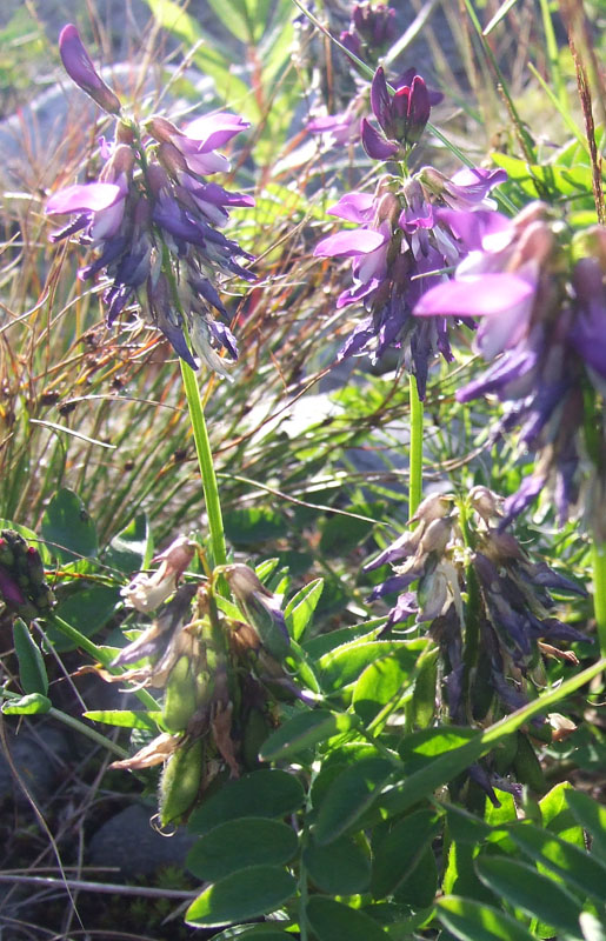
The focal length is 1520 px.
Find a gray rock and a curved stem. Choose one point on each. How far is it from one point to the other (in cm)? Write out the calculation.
Gray rock: at (137, 843), depth ~ 35.5 cm
Curved stem: at (206, 466), depth ~ 28.6 cm
Difference in the image plane ~ 9.0 cm
Depth difference = 35.5 - 28.6 = 6.9 cm
Straight-line distance = sqrt(difference in the image plane**2 + depth difference**2) = sqrt(9.0**2 + 6.9**2) = 11.3 cm
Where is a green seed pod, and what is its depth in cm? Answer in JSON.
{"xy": [181, 781], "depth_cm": 26.8}
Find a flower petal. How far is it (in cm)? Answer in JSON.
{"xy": [474, 297], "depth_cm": 20.8}
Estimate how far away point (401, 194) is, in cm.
27.9
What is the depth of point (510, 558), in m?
0.265
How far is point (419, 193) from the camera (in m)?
0.276
